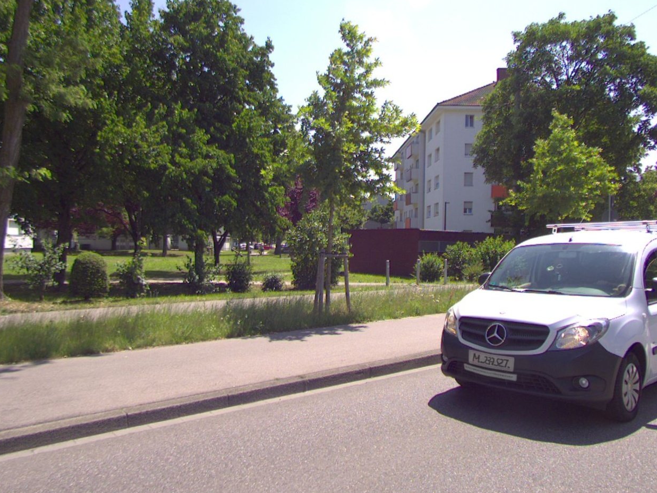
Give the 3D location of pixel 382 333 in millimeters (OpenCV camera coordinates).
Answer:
(852, 1350, 8508)

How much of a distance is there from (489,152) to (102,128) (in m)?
22.2

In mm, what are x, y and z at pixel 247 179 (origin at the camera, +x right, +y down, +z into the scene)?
(-2714, -2124, 17369)

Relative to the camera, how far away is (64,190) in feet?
52.0

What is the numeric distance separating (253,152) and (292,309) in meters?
9.28

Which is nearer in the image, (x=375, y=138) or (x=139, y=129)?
(x=375, y=138)

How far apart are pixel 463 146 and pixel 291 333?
45207mm

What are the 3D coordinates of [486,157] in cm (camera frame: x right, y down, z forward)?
(881, -479, 3011)

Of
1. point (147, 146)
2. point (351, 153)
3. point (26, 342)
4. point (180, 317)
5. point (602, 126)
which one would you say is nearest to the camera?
point (26, 342)

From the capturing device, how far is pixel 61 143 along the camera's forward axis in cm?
1723

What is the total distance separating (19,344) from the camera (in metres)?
6.31

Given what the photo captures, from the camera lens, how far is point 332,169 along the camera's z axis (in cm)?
961

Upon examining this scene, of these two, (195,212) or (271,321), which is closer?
(271,321)

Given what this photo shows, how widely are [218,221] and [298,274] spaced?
10.8 ft

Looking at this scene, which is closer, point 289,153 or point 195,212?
point 289,153

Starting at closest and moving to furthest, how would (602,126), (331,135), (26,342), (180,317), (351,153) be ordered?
(26,342), (180,317), (351,153), (331,135), (602,126)

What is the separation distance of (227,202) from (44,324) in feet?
33.4

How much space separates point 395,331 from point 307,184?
330 centimetres

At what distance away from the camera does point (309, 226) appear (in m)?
17.4

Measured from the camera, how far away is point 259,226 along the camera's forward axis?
1718cm

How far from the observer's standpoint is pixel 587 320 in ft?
15.6

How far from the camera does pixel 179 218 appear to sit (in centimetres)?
1468

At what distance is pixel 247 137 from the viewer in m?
17.7
